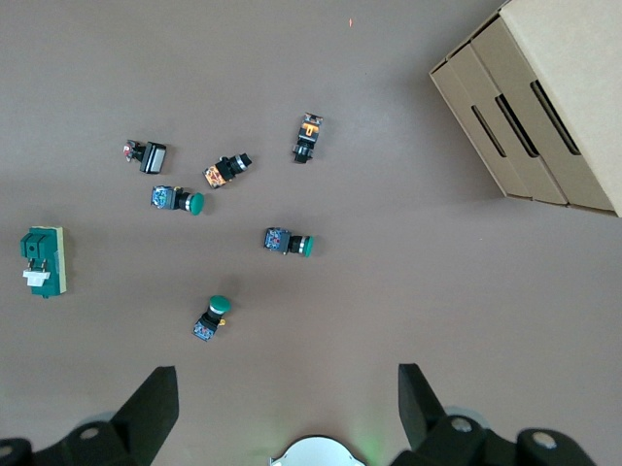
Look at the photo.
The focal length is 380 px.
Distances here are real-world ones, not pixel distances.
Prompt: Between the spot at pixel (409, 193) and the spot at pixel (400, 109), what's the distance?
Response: 13.8 cm.

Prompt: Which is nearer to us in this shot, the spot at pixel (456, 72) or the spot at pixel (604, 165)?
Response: The spot at pixel (604, 165).

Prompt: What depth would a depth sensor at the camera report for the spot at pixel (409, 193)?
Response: 63.2 cm.

